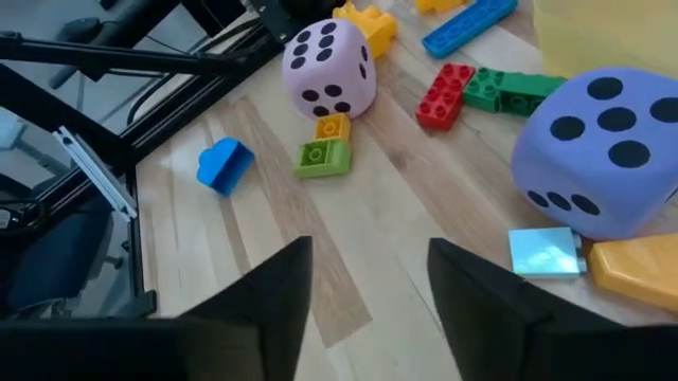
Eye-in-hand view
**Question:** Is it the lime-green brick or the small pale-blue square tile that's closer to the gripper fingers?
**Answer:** the small pale-blue square tile

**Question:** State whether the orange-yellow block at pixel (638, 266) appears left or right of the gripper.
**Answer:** right

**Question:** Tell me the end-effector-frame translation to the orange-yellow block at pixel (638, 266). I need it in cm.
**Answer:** 15.9cm to the right, 5.2cm down and 7.3cm forward

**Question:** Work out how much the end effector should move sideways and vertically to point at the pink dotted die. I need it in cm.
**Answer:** 2.4cm to the left and 5.1cm up

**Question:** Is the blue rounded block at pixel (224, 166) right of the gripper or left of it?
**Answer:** left

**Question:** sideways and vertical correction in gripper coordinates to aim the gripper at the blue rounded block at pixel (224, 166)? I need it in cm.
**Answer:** 14.6cm to the left and 5.6cm down

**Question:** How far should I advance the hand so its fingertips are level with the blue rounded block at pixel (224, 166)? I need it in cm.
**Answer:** roughly 28.8cm

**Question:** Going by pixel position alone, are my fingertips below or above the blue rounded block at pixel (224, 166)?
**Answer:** below

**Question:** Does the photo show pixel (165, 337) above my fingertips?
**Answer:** no

